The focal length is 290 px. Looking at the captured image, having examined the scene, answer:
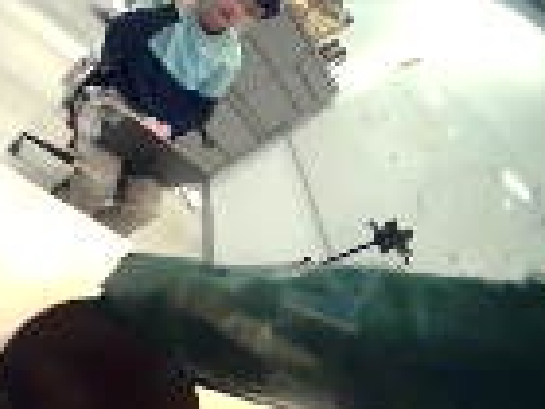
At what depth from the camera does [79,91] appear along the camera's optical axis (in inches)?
43.12

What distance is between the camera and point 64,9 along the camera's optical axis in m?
1.977

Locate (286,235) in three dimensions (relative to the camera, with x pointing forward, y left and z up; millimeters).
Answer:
(1853, -89, -191)

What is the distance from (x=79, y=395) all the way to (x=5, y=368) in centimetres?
6.7

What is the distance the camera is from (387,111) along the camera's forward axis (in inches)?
81.40

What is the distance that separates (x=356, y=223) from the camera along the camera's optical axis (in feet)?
5.494

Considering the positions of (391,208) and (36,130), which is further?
(391,208)

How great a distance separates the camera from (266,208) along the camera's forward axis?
2.075 meters

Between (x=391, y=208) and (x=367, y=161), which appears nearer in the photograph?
(x=391, y=208)

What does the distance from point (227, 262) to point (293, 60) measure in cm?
150.3

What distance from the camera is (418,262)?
1.390m

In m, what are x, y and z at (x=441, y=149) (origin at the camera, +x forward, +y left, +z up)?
(1.685, -1.003, 0.345)

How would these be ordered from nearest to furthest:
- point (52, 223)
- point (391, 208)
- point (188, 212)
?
point (52, 223) → point (391, 208) → point (188, 212)

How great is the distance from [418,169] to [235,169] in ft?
4.636

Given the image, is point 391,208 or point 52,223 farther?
point 391,208

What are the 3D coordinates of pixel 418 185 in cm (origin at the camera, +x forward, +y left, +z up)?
(163.4, -81.7, 12.9)

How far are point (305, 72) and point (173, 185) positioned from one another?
1.634 m

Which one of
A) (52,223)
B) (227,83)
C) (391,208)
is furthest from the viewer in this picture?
(391,208)

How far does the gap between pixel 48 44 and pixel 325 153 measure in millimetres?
2111

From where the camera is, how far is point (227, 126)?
234.7 cm

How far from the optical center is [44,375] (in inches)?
4.88

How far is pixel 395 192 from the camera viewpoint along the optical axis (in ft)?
5.504

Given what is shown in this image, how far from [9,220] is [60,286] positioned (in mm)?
116
